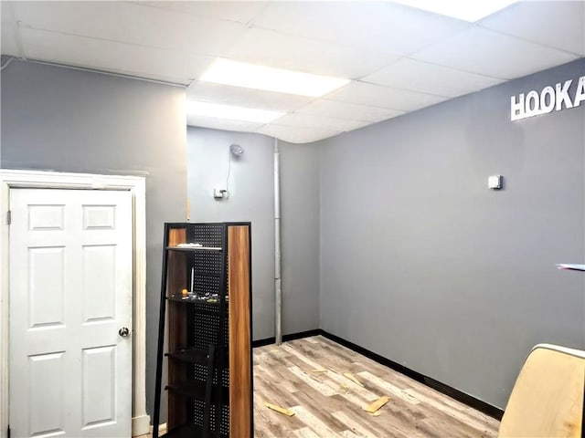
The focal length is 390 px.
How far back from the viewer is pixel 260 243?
5203 millimetres

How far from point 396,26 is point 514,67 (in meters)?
1.18

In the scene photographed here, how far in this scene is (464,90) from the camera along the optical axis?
3.38m

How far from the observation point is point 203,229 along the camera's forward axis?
115 inches

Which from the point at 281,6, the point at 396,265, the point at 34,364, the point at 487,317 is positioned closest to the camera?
the point at 281,6

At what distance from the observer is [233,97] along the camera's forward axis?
3.57 meters

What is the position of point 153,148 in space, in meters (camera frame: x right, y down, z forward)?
(-1.12, -0.57, 3.17)

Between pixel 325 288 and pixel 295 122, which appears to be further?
pixel 325 288

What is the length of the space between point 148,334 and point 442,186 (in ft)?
9.61

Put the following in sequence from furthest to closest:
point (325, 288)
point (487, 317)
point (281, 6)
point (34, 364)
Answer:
point (325, 288)
point (487, 317)
point (34, 364)
point (281, 6)

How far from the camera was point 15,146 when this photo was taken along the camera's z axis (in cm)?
270

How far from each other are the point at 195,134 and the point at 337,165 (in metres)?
1.88

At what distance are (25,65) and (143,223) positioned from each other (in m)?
1.35

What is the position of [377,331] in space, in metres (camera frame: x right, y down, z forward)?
(0.99, 1.32, 4.60)

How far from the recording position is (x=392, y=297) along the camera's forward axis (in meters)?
4.39

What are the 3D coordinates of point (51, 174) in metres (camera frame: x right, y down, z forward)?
(-1.66, -0.31, 2.71)

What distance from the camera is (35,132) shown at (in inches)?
109

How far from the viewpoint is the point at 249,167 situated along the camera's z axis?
512cm

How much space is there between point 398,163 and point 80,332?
132 inches

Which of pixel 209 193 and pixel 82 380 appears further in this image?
pixel 209 193

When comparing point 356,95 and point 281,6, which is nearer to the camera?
point 281,6

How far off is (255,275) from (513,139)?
3.32 metres

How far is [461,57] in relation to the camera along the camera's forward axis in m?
2.65
